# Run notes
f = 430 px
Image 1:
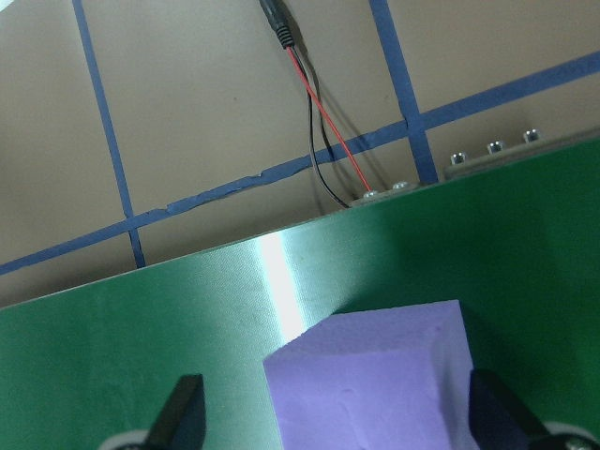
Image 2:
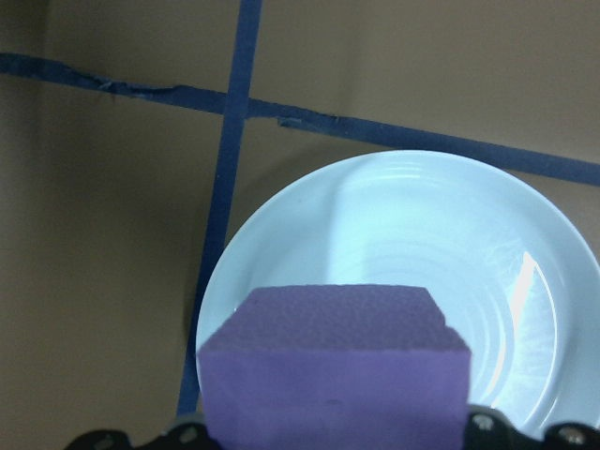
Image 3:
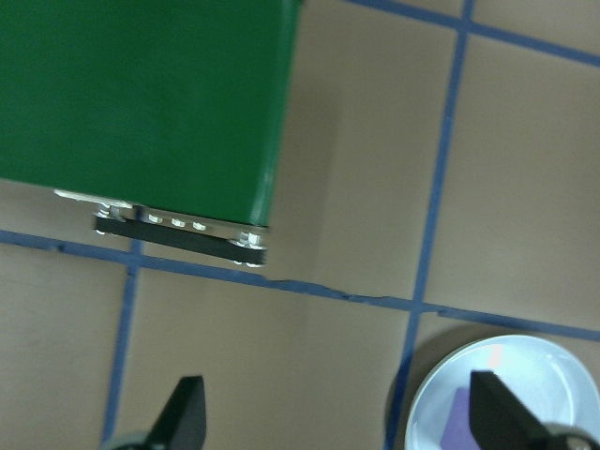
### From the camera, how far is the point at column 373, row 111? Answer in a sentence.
The camera sees the point at column 373, row 111 at a depth of 36.6 centimeters.

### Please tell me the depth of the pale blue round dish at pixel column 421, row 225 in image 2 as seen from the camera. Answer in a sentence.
In camera coordinates, the pale blue round dish at pixel column 421, row 225 in image 2 has a depth of 21.0 centimeters.

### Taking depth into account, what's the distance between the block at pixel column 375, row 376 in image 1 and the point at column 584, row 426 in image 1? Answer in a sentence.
The distance from the block at pixel column 375, row 376 in image 1 to the point at column 584, row 426 in image 1 is 9.6 centimeters.

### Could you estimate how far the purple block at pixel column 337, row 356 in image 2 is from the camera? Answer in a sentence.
Measured from the camera, the purple block at pixel column 337, row 356 in image 2 is 10.3 centimeters away.

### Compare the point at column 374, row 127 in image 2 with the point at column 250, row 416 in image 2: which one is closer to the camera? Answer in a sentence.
Of the two, the point at column 374, row 127 in image 2 and the point at column 250, row 416 in image 2, the one nearest the camera is the point at column 250, row 416 in image 2.

